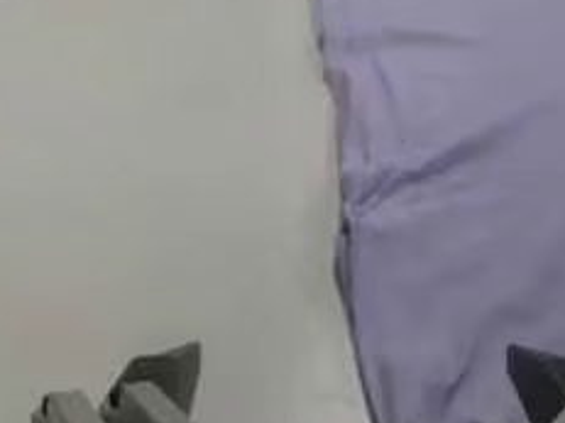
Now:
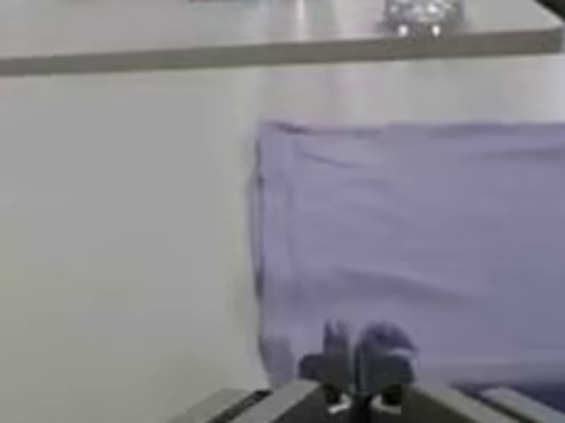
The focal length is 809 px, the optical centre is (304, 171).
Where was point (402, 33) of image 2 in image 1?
out of view
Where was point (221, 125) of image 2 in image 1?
[268, 2]
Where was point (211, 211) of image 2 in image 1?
[263, 75]
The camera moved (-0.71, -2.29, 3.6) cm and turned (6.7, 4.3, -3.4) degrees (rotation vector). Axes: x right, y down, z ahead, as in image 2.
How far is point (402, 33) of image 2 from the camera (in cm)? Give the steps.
In image 1: out of view, so can't triangulate
Depth by eye ≈ 65.1 cm
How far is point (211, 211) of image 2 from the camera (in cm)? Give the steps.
In image 1: (263, 75)
Lens distortion: small
Corrected for the turn = (263, 75) rotated by (-6.7, -4.3, 3.4) degrees = (205, 166)
Shift in y = 166 - 211 = -45 px
Pixels from centre = 166 - 171 = -5 px
Depth = (focal length · move down - pixels from centre · move ahead) / shift = (809 · (-2.29) - (-5) · 3.6) / (-45) = (-1852.61 - (-18)) / (-45) = -1834.61 / (-45) = 40.8 cm
